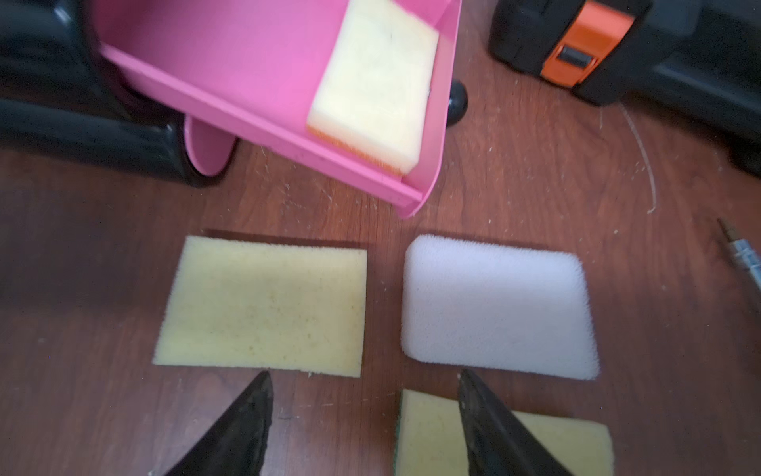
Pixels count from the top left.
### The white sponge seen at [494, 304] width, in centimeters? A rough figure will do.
Around 8 cm, I'd say.

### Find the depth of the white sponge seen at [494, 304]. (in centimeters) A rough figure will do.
Estimated at 17 cm.

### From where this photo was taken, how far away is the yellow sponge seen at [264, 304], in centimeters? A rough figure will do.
It's 17 cm away.

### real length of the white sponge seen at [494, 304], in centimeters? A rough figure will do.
I'd say 13 cm.

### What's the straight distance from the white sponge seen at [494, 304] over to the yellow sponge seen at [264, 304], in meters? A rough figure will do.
It's about 0.15 m.

